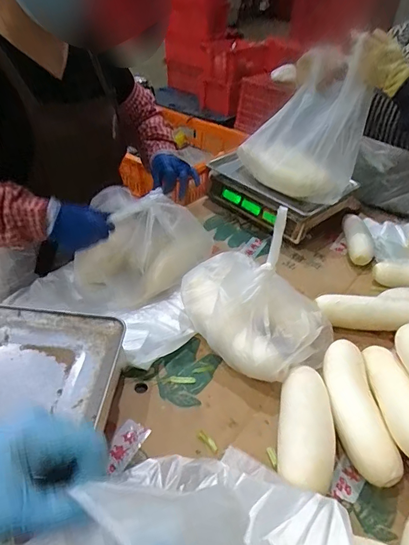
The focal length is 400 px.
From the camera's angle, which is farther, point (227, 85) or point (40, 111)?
point (227, 85)

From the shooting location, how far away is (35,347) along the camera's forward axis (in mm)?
547

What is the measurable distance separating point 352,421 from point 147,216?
487mm

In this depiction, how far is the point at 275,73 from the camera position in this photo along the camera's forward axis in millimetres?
2182

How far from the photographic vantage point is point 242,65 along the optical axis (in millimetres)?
2387

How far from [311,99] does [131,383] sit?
70.8cm

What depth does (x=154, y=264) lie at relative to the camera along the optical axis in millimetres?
774

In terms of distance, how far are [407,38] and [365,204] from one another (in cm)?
39.0

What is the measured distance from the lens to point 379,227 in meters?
1.016

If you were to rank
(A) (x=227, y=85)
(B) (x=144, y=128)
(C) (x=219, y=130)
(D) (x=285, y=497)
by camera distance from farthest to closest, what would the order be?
(A) (x=227, y=85), (C) (x=219, y=130), (B) (x=144, y=128), (D) (x=285, y=497)

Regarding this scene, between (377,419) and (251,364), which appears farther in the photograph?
(251,364)

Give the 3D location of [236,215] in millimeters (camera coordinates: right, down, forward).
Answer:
(81, -144, 1019)

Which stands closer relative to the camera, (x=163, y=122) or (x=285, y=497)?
(x=285, y=497)

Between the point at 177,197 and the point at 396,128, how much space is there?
550mm

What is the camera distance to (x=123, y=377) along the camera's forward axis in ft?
2.075

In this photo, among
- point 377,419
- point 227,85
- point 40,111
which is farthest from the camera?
point 227,85

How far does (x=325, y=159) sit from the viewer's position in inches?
34.41

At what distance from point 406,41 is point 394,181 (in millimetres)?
320

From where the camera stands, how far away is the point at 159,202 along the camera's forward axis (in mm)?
757

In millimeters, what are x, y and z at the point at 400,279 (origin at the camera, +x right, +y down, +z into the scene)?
(412, 15, 845)

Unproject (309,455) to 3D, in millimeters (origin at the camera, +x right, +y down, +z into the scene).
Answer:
(133, 231, 508)

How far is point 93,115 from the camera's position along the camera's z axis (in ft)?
2.332

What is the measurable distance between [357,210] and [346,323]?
44.0cm
